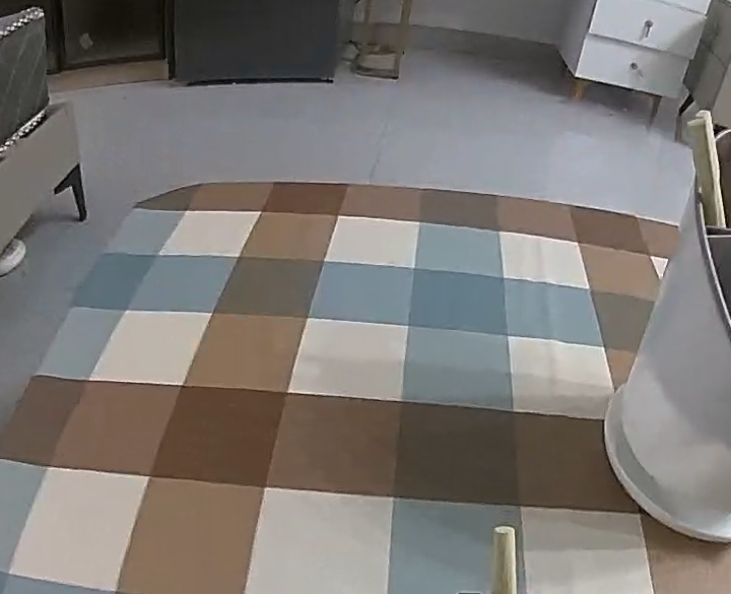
Operator: Now find how far pixel [573, 86] is from pixel [454, 590]. [centimetres] A rough figure will do. Reply in plain English.
Robot: Around 198 centimetres.
Operator: which one closer to camera, pixel [106, 545] or pixel [573, 86]? Reply in plain English.
Robot: The nearer one is pixel [106, 545].
Operator: Is it pixel [454, 590] or pixel [289, 348] that's closer to the camera? Reply in plain English.
Robot: The nearer one is pixel [454, 590].
Operator: Estimate the distance between the camera and pixel [574, 293]. [centimetres] A rough figure will do. Reply in plain English.
Robot: About 42 centimetres.
Operator: How far back from the lens is pixel [160, 283] (centimetres)? A rough figure will do. Reply in plain English.
Robot: It's 42 centimetres away.
